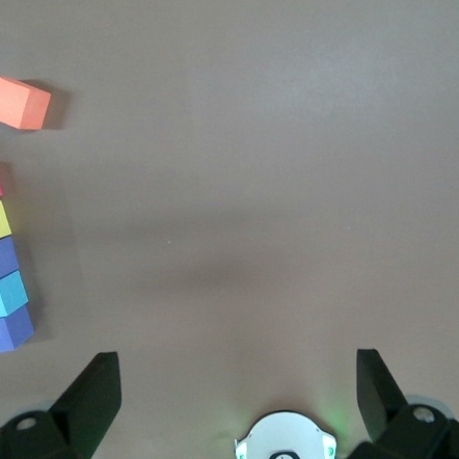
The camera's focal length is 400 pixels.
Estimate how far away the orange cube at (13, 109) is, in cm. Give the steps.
Actual size ≈ 6.6 cm
Edges: (9, 125), (22, 82)
Size in the image = √((22 - 9)² + (125 - 82)²) = 45 px
Depth = focal length × actual size / size in the image = 400 × 6.6 / 45 = 58.7 cm
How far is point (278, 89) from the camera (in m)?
0.641
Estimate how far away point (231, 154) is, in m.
0.661
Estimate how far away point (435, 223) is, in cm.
67.6
